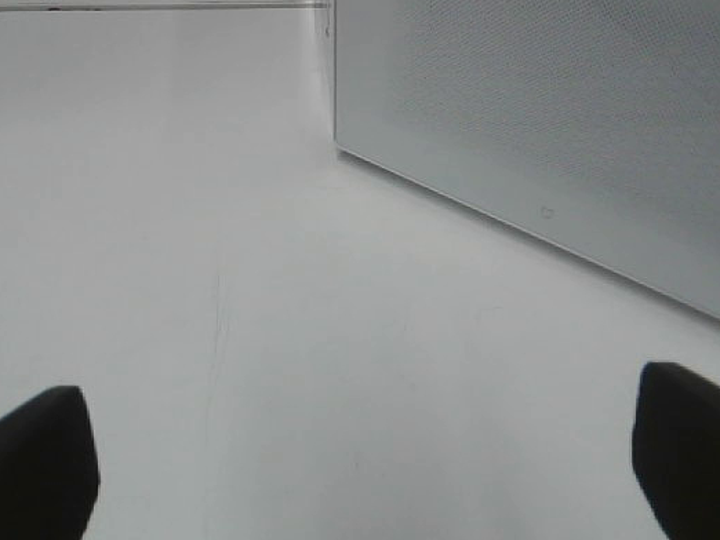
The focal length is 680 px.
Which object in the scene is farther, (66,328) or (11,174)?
(11,174)

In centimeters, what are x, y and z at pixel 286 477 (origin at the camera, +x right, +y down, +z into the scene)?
(-4.2, 11.7, 38.9)

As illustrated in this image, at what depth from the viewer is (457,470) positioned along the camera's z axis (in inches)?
15.41

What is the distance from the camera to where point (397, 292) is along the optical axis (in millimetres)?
476

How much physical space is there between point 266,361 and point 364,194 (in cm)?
17.0

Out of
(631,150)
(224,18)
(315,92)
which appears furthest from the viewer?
(224,18)

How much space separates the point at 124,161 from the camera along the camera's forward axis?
1.862 ft

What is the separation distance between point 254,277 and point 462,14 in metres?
0.225

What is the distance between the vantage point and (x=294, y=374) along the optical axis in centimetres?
43.3

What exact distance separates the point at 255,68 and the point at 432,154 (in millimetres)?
268

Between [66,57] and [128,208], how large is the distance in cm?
23.9

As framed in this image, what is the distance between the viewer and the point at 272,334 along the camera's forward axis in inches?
17.84

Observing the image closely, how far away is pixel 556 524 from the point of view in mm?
372

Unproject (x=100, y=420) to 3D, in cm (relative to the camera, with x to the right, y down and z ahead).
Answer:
(-15.5, 9.0, 41.2)

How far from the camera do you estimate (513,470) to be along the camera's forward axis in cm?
39.1

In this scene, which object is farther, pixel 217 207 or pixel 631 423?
pixel 217 207

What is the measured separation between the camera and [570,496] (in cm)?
38.2

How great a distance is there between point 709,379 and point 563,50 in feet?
0.763

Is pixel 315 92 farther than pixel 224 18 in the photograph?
No

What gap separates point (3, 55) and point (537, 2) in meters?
0.553

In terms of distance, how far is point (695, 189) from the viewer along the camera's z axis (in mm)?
344

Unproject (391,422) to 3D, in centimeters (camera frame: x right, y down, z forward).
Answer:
(1.9, 9.2, 41.1)

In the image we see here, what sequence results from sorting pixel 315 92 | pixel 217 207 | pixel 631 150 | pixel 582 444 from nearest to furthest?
pixel 631 150
pixel 582 444
pixel 217 207
pixel 315 92
